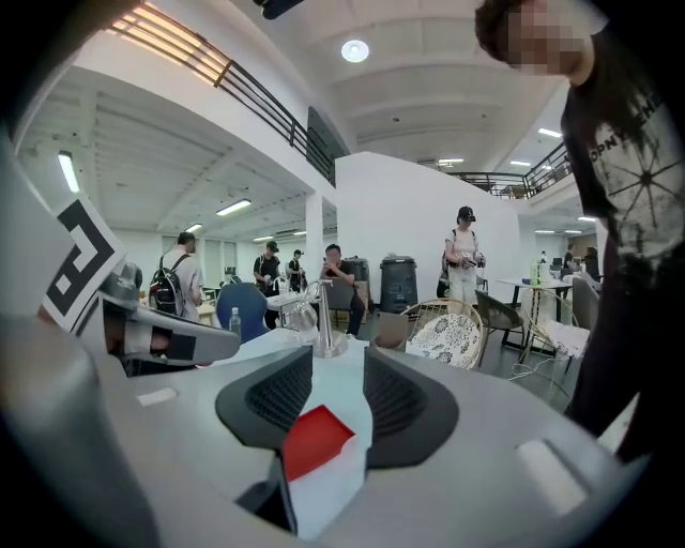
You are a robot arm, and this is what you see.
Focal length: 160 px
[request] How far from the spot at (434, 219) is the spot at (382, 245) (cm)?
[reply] Looks like 109 cm.
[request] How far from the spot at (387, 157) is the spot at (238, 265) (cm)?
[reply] Looks like 532 cm.
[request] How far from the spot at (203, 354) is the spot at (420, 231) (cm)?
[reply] Looks like 322 cm.
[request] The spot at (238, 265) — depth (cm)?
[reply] That's 489 cm.
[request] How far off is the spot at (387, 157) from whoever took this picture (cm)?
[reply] Roughly 297 cm.
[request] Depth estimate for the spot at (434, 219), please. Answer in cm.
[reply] Roughly 269 cm from the viewpoint.
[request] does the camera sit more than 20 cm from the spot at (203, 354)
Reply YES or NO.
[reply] NO.
